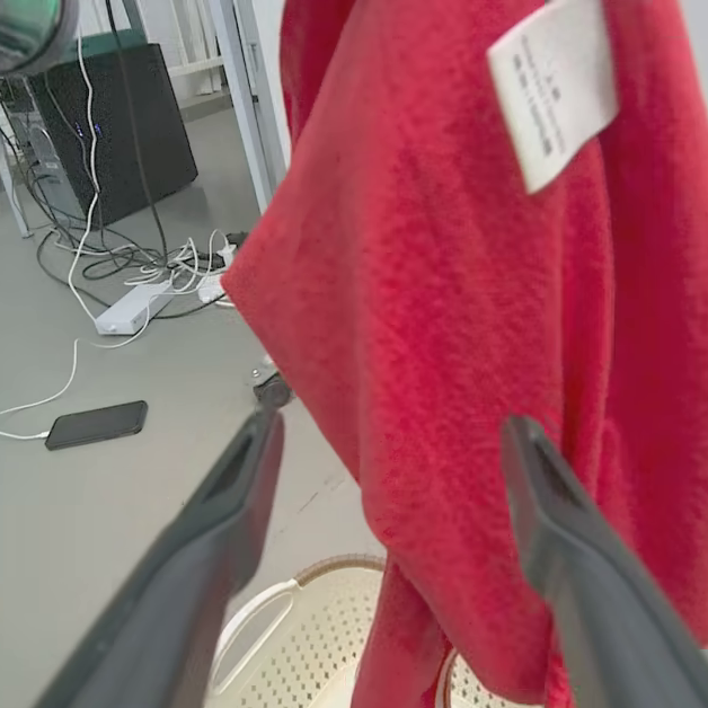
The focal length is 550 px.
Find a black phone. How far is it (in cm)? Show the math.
Position in the image: (95, 423)
Edges: (48, 435), (145, 416)
Size in pixels = sqrt((145 - 48)**2 + (435 - 416)**2) = 99 px
Physical size ~ 16.8 cm
Depth = focal length * physical size / size in pixels = 550 * 16.8 / 99 = 93.3 cm
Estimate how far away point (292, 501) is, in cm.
74.5
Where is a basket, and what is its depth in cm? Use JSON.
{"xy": [288, 676], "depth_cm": 48.6}
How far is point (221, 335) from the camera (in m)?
1.121
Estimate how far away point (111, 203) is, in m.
1.757
